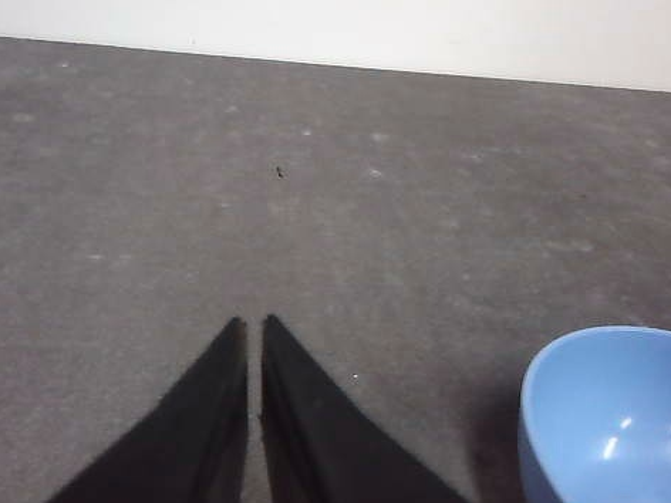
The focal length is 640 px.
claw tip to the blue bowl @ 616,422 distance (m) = 0.220
